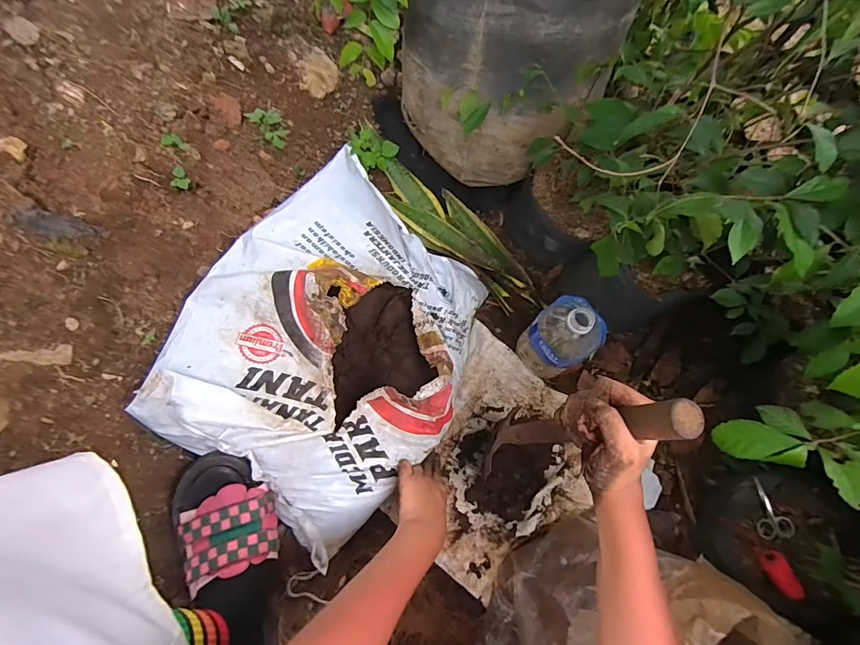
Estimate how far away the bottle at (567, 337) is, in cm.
58.7
